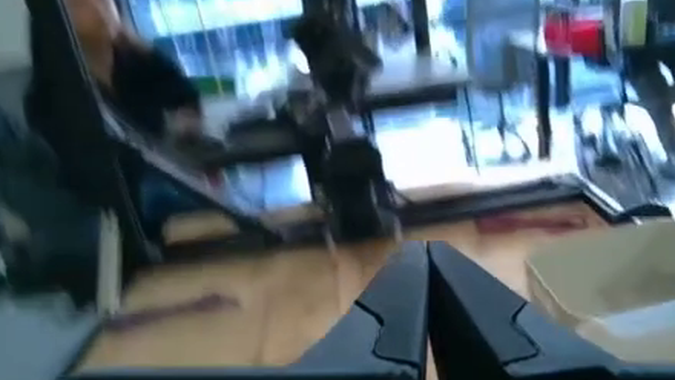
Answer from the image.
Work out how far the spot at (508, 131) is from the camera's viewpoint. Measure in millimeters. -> around 3168 mm
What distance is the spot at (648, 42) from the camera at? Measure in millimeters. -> around 2224 mm
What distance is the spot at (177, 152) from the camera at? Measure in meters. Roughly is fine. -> around 1.21 m
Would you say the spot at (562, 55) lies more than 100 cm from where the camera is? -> yep
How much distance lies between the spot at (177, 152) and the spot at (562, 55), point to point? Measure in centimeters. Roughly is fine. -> around 196 cm
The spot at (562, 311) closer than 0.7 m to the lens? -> yep
